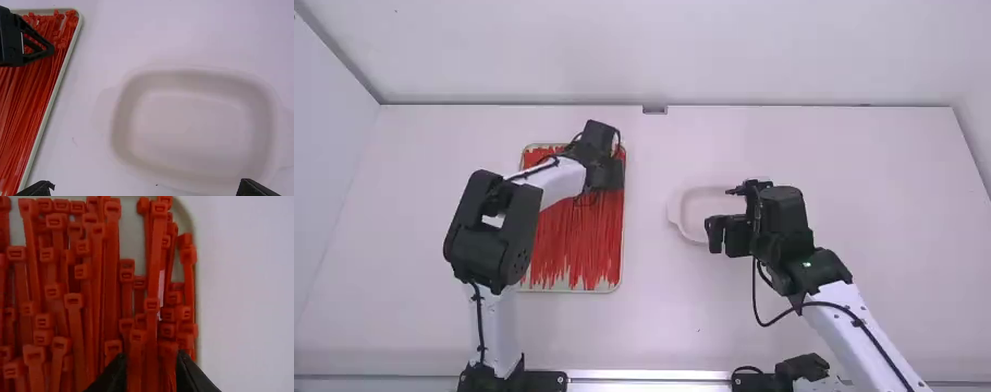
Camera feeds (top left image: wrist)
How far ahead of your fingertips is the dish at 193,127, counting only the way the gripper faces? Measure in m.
0.159 meters from the fingertips.
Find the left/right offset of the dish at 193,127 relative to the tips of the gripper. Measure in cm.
Approximately 6.4 centimeters right.
